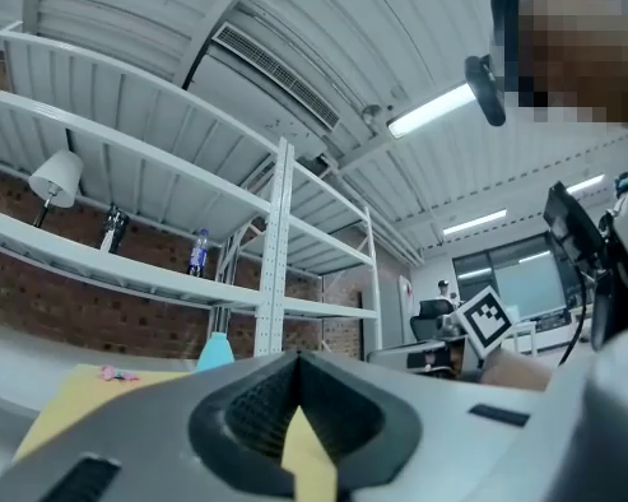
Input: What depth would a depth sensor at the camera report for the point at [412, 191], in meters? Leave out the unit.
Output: 2.81
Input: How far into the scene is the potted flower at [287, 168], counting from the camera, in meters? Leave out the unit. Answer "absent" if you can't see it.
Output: absent
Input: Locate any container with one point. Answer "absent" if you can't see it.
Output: [214, 351]
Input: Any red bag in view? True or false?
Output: False
